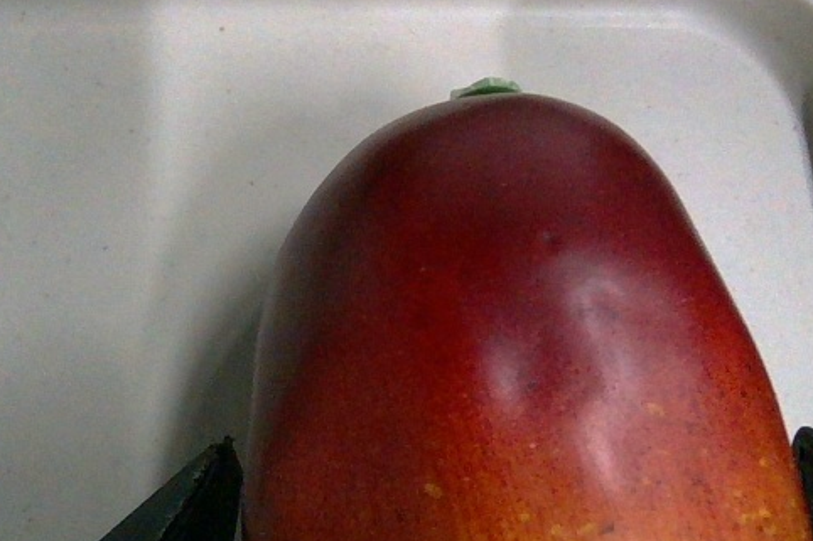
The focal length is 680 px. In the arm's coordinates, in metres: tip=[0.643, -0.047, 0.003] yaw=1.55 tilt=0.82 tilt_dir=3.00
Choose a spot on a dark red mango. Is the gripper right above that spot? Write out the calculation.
Dark red mango: at (537, 427)
Spot straight below the gripper: (512, 459)
Offset right in the image ≈ -0.005 m (measured in the arm's xy plane; from this camera angle, the point appears right of the landing spot)
Offset up in the image ≈ 0.001 m
Image right, in the arm's axes = (cos(yaw), sin(yaw)) = (cos(1.55), sin(1.55)) = (0.021, 1.000)
Image up, in the arm's axes = (-sin(yaw), cos(yaw)) = (-1.000, 0.021)
Move = offset right · image right + offset up · image up = -0.005 · (0.021, 1.000) + 0.001 · (-1.000, 0.021) = (-0.001, -0.005) m
Target = tip + move = (0.643, -0.047) + (-0.001, -0.005) = (0.642, -0.052) m
Distance to move = √((-0.001)² + (-0.005)²) = 0.005 m
Lined up (within 0.02 m)? 0.005 < 0.02, so yes
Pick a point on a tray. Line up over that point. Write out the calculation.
Tray: at (66, 140)
Spot straight below the gripper: (512, 459)
Offset right in the image ≈ -0.075 m
Offset up in the image ≈ 0.058 m
Image right, in the arm's axes = (cos(yaw), sin(yaw)) = (cos(1.55), sin(1.55)) = (0.021, 1.000)
Image up, in the arm's axes = (-sin(yaw), cos(yaw)) = (-1.000, 0.021)
Move = offset right · image right + offset up · image up = -0.075 · (0.021, 1.000) + 0.058 · (-1.000, 0.021) = (-0.060, -0.074) m
Target = tip + move = (0.643, -0.047) + (-0.060, -0.074) = (0.583, -0.121) m
Distance to move = √((-0.060)² + (-0.074)²) = 0.095 m
Lined up already (within 0.02 m)? 0.095 ≥ 0.02, so no
